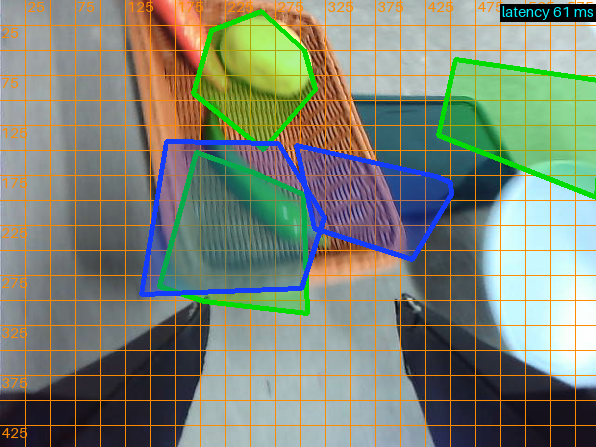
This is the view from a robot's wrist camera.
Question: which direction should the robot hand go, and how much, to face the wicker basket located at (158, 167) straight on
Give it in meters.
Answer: 0.107 metres to the left, 0.001 metres up

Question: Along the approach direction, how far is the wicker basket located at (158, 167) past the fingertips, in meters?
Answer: Approximately 0.191 metres

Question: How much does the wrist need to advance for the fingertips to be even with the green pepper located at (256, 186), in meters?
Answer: Approximately 0.232 metres

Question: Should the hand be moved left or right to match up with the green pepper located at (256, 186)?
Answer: Left

